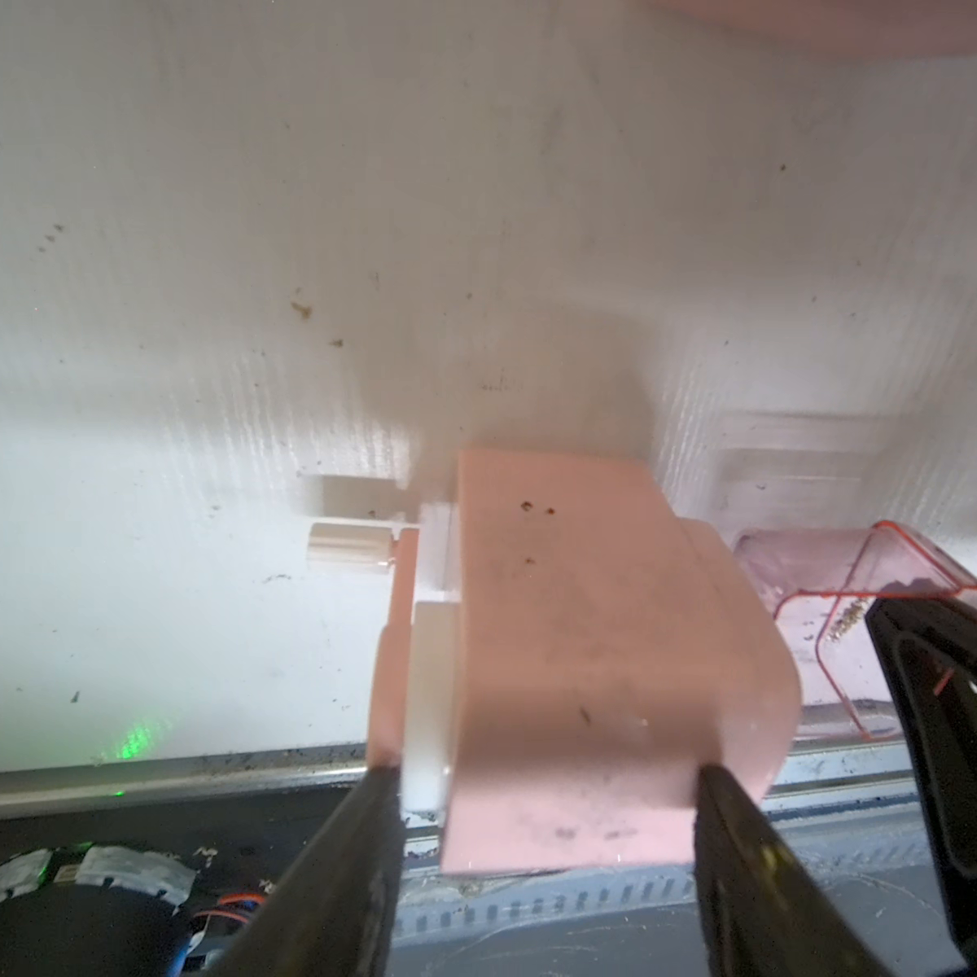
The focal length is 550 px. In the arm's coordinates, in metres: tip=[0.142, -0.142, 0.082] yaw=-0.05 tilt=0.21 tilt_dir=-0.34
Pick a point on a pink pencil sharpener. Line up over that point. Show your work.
Pink pencil sharpener: pixel (581, 642)
Where the gripper would land: (548, 796)
Offset right in the picture ≈ 0.008 m
Offset up in the picture ≈ 0.024 m
Picture right, in the arm's axes = (cos(yaw), sin(yaw)) = (cos(-0.05), sin(-0.05)) = (0.999, -0.050)
Picture up, in the arm's axes = (-sin(yaw), cos(yaw)) = (0.050, 0.999)
Move = offset right × picture right + offset up × picture up = 0.008 × (0.999, -0.050) + 0.024 × (0.050, 0.999) = (0.009, 0.024) m
New position = tip + move = (0.142, -0.142) + (0.009, 0.024) = (0.151, -0.118) m
Length of the move = √(0.009² + 0.024²) = 0.026 m
Lined up already (within 0.02 m)? 0.026 ≥ 0.02, so no
